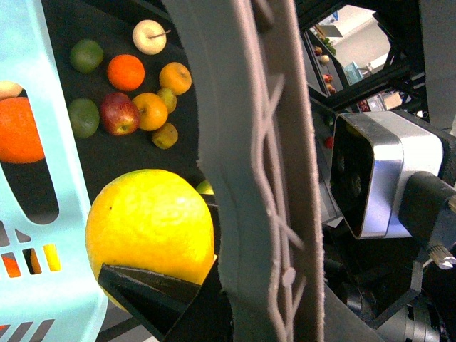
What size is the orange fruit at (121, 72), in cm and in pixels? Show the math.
True size ≈ 7.7 cm
Edge pixels: (107, 72), (144, 72)
Apparent size = 144 - 107 = 37 px
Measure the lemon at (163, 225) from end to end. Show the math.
True size ≈ 5.3 cm
Edge pixels: (87, 221), (212, 228)
Apparent size = √((212 - 87)² + (228 - 221)²) = 125 px
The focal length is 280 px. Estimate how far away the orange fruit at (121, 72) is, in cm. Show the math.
Distance = focal length × true size / apparent size = 280 × 7.7 / 37 = 58.3 cm
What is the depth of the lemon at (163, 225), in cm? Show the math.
Distance = focal length × true size / apparent size = 280 × 5.3 / 125 = 11.9 cm
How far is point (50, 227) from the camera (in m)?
0.22
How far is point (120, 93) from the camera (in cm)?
56.2
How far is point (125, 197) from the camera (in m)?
0.11
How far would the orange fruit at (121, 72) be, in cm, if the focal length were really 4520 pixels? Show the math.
Distance = focal length × true size / apparent size = 4520 × 7.7 / 37 = 940.6 cm
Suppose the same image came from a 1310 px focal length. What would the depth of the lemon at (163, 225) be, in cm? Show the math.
Distance = focal length × true size / apparent size = 1310 × 5.3 / 125 = 55.5 cm
